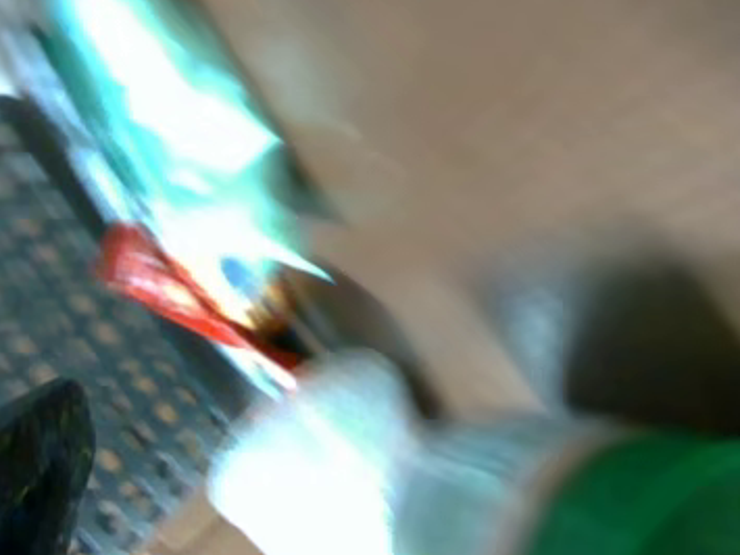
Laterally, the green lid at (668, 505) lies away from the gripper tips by 1.5 inches right.
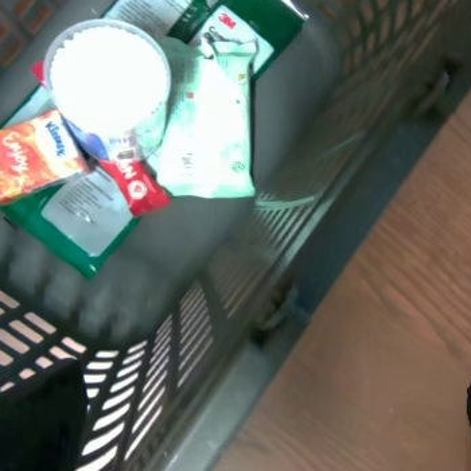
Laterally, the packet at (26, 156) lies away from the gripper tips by 7.5 inches left.
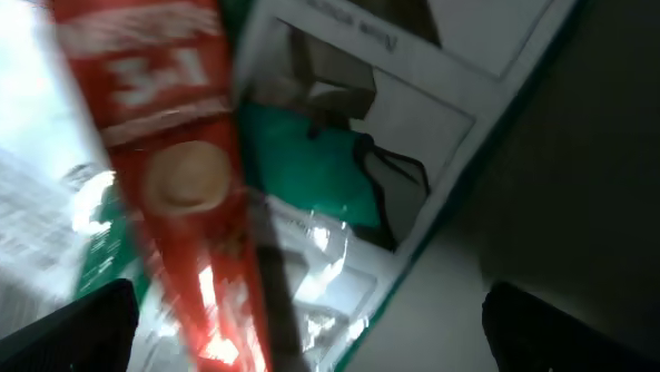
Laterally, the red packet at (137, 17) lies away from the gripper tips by 1.3 inches left.
